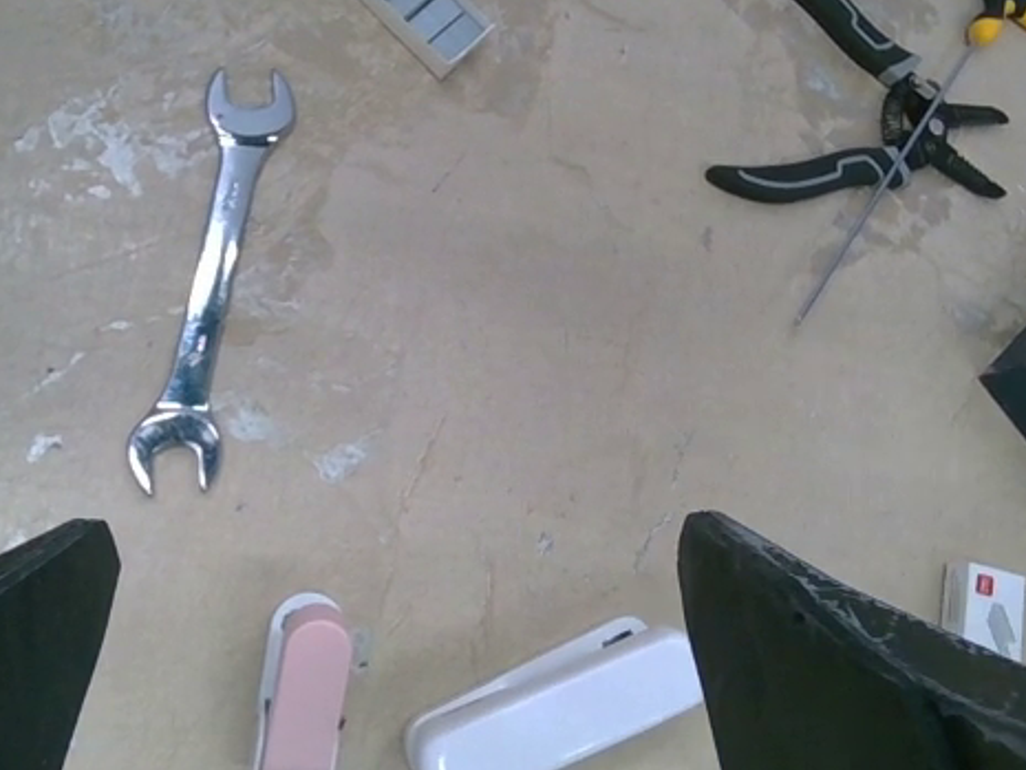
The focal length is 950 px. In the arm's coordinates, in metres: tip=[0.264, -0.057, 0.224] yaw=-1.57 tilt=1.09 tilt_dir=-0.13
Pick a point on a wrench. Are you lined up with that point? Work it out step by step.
Wrench: pixel (248, 126)
Going straight down, the gripper lands at: (279, 574)
Error right in the picture: about -0.021 m
Error up in the picture: about 0.172 m
Picture right, in the arm's axes = (cos(yaw), sin(yaw)) = (cos(-1.57), sin(-1.57)) = (0.001, -1.000)
Picture up, in the arm's axes = (-sin(yaw), cos(yaw)) = (1.000, 0.001)
Move = error right * picture right + error up * picture up = -0.021 * (0.001, -1.000) + 0.172 * (1.000, 0.001) = (0.172, 0.021) m
Target = tip + move = (0.264, -0.057) + (0.172, 0.021) = (0.436, -0.036) m
Length of the move = sqrt(0.172^2 + 0.021^2) = 0.173 m
Lined up (within 0.02 m)? 0.173 >= 0.02, so no
